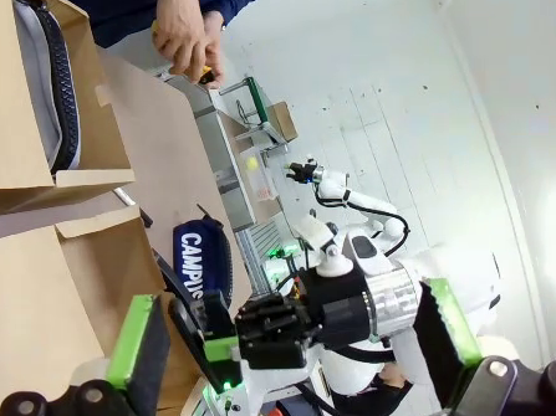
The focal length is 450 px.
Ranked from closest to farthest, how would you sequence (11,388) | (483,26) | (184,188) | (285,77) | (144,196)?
(11,388)
(144,196)
(184,188)
(483,26)
(285,77)

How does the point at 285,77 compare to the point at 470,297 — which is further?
the point at 285,77

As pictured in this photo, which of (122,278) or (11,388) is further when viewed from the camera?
(122,278)

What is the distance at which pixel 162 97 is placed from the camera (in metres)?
1.016

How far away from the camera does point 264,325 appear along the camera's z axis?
46.4cm

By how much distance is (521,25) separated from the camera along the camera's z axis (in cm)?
224.1

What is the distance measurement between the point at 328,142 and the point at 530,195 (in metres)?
1.531

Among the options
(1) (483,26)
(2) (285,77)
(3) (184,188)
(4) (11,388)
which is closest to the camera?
(4) (11,388)

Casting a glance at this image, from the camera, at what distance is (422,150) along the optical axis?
3228 millimetres

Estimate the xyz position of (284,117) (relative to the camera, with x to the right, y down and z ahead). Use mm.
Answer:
(39, -558, 2740)

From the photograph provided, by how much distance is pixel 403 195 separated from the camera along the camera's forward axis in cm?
325.2

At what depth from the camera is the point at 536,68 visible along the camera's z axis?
7.448 ft

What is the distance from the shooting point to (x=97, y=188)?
45.7 centimetres

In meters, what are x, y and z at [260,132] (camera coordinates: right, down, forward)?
(-0.096, -0.420, 2.481)

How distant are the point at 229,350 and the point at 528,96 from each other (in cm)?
270.7

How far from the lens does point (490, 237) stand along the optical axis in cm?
314.6

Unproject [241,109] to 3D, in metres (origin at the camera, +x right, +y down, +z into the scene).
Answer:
(-0.206, -0.560, 2.532)

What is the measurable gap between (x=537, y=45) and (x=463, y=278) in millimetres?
2332

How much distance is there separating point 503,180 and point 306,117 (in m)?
1.574

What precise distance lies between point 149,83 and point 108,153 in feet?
1.573

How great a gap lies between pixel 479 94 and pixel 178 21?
120.81 inches

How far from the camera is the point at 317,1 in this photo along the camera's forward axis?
303.3cm

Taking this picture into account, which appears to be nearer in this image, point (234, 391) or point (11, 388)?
point (11, 388)
